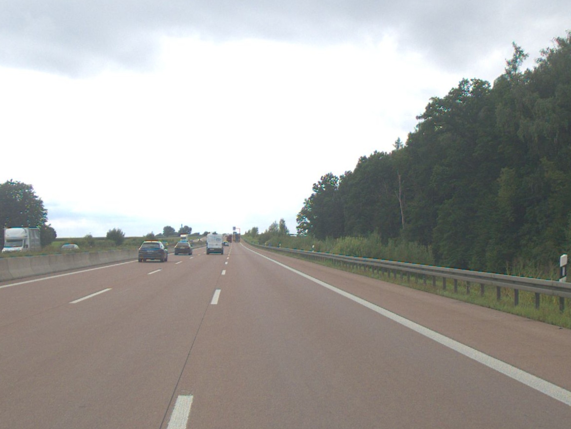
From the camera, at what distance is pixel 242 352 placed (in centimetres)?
1104

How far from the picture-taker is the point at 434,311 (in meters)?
18.0

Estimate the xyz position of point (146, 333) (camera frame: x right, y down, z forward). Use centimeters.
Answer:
(-232, 189, 1314)

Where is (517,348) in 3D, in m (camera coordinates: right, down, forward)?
(3.44, 1.90, 11.84)

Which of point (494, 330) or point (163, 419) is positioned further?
point (494, 330)

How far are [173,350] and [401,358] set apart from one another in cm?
318

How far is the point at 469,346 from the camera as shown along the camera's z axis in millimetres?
11980

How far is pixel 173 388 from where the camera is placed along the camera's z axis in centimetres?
830

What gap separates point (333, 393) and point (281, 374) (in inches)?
49.7

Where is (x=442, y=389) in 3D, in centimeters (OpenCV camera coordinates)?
(166, 176, 838)

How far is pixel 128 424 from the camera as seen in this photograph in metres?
6.64

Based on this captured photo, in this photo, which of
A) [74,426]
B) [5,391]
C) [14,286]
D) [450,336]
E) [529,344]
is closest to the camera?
[74,426]

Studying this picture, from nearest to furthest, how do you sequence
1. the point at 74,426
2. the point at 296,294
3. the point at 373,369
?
the point at 74,426 → the point at 373,369 → the point at 296,294

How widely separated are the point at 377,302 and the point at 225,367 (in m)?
11.4

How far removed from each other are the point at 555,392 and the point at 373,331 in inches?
224

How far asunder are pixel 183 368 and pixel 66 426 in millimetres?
3176

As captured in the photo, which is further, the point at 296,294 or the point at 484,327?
the point at 296,294

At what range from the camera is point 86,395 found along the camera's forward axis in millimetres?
7788

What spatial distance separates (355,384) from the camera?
8620 mm

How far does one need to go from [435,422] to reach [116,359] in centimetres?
492

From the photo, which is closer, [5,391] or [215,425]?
[215,425]

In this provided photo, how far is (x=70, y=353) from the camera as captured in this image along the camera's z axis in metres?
10.7

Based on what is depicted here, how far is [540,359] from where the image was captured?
10.7 m
